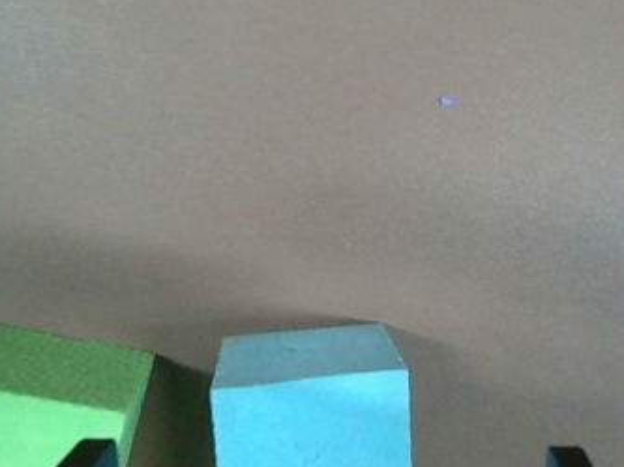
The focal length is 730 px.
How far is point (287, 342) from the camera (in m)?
0.264
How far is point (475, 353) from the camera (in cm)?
29.2
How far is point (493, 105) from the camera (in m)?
0.282
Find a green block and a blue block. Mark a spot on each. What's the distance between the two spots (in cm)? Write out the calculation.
Green block: pixel (0, 407), depth ≈ 20.9 cm
Blue block: pixel (308, 406), depth ≈ 22.4 cm
Difference across the image ≈ 8.8 cm
Depth difference = 22.4 - 20.9 = 1.5 cm
Distance = sqrt(difference across the image^2 + depth difference^2) = sqrt(8.8^2 + 1.5^2) = 8.9 cm
